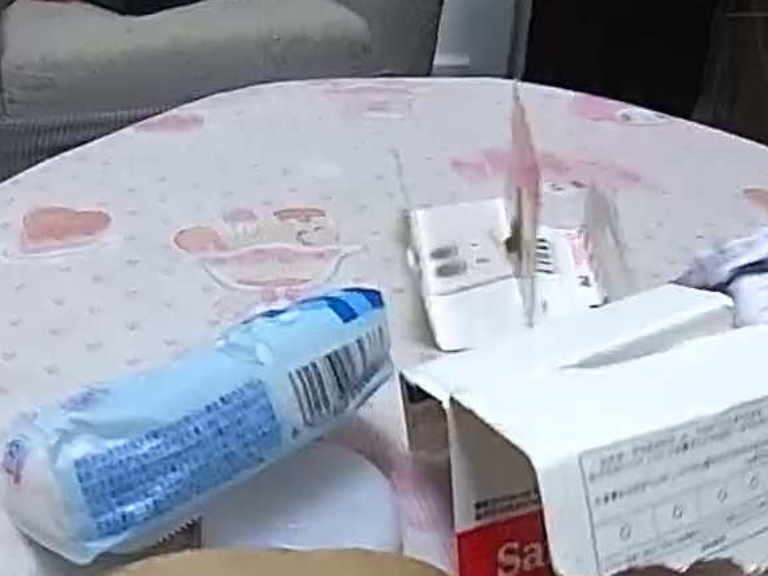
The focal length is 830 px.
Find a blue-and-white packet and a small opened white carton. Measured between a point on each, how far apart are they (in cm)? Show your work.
Blue-and-white packet: pixel (197, 434), depth ≈ 13.2 cm
Small opened white carton: pixel (479, 280), depth ≈ 23.6 cm
Offset in the image plane ≈ 8.5 cm
Depth offset = 23.6 - 13.2 = 10.4 cm
Distance = √(offset in the image plane² + depth offset²) = √(8.5² + 10.4²) = 13.4 cm
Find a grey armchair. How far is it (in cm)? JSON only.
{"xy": [188, 40], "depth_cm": 92.7}
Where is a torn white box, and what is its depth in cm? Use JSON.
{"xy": [653, 448], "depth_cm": 11.6}
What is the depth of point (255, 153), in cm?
29.9
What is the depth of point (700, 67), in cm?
142.3
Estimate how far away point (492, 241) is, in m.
0.254
